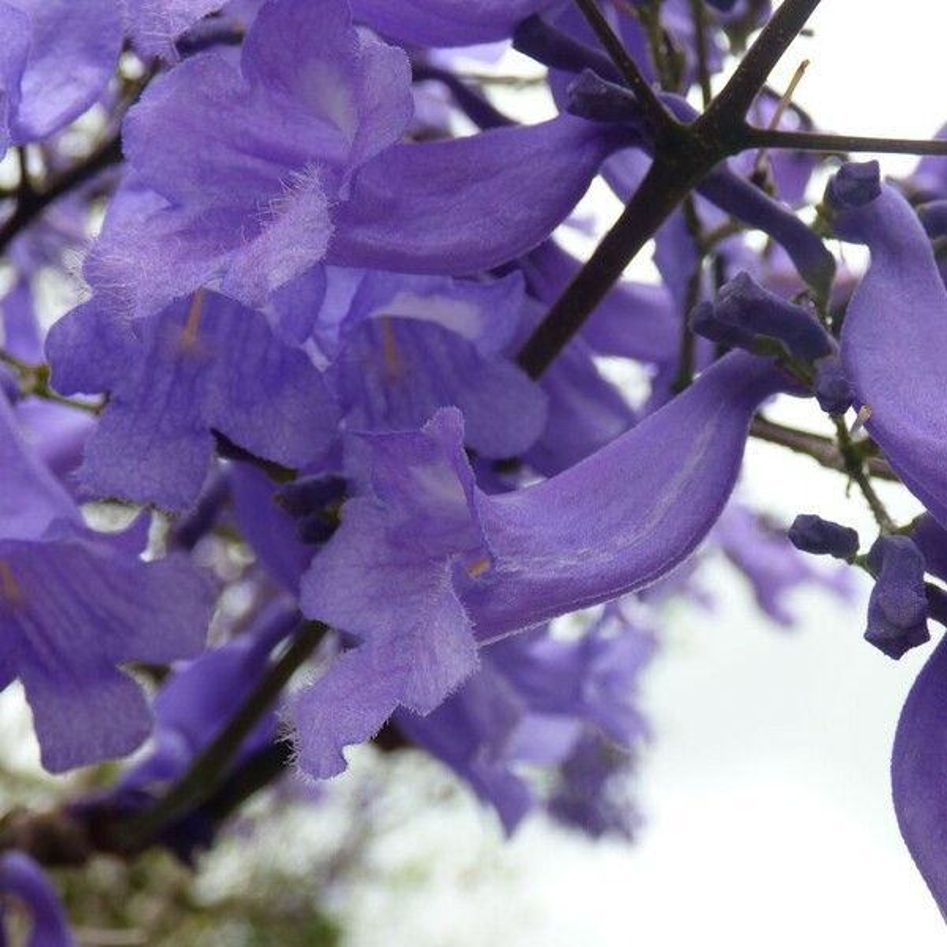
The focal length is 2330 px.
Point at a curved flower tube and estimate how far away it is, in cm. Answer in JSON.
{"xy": [507, 548], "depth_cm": 17.0}
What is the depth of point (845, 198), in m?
0.179
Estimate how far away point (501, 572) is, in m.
0.169
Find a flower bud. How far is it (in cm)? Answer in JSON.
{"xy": [823, 537], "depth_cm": 17.4}
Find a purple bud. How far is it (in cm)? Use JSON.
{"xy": [761, 321], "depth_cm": 17.6}
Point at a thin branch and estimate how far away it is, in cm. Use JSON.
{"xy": [220, 747], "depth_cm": 25.3}
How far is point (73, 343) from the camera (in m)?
0.188
